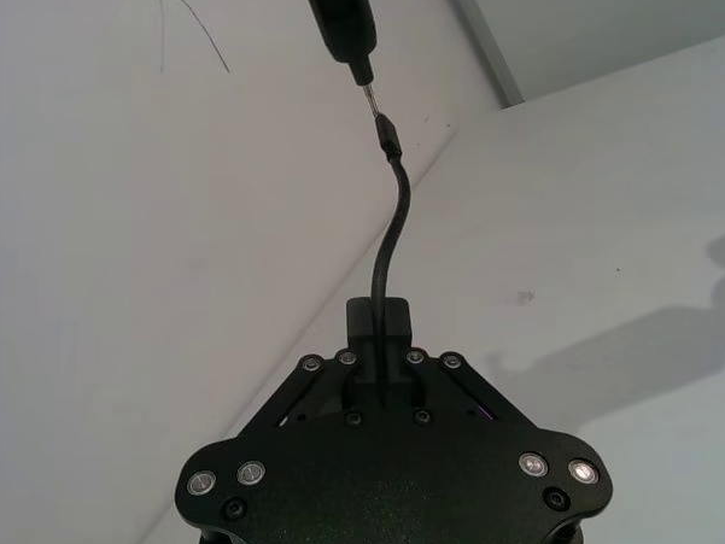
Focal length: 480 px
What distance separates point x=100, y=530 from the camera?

42.8 cm

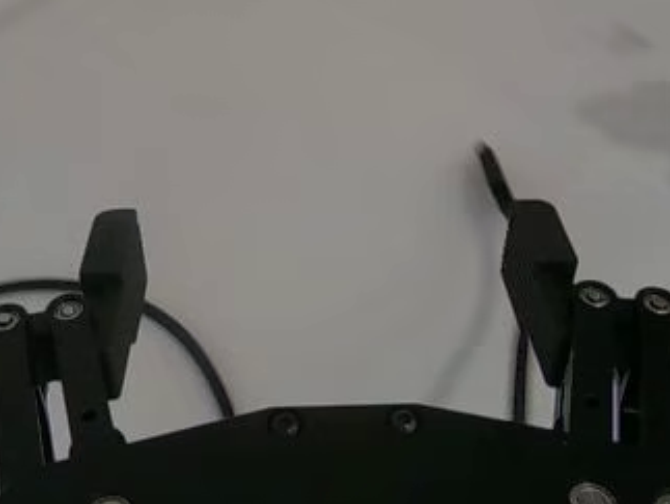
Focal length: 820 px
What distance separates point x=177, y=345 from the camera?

32.5 cm

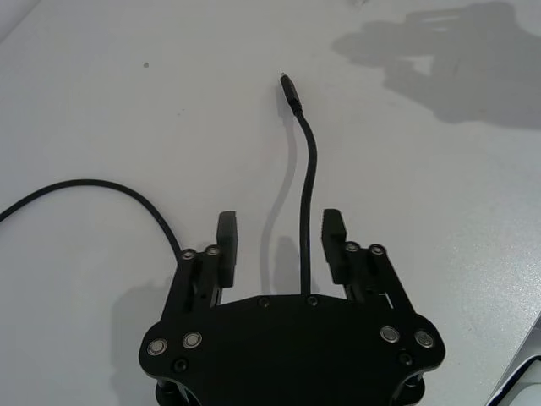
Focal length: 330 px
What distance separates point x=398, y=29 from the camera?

28.3 cm

